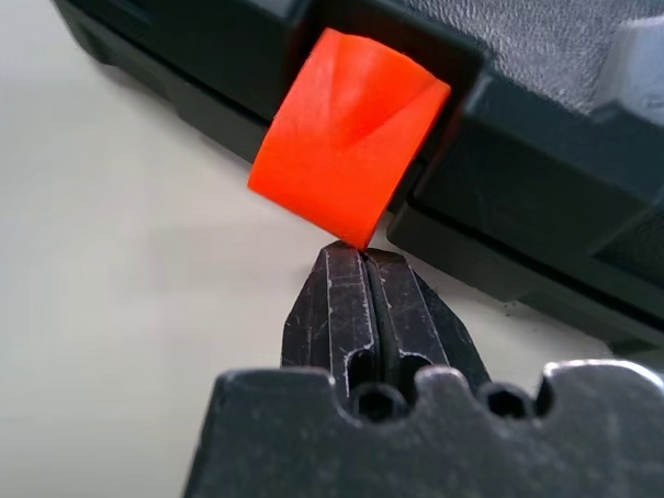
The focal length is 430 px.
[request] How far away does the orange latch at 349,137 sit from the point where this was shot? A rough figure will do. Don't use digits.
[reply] eighty-one millimetres
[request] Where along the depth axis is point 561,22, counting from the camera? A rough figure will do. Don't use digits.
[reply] seventy-seven millimetres
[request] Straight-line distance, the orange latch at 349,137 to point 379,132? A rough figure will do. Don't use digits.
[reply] six millimetres
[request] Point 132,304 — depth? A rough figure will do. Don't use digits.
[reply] one hundred twenty-two millimetres
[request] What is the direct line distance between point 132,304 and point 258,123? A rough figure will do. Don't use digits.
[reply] sixty-two millimetres
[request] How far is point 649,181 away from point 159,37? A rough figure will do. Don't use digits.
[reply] one hundred six millimetres
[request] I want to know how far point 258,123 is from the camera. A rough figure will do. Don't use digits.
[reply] one hundred eight millimetres
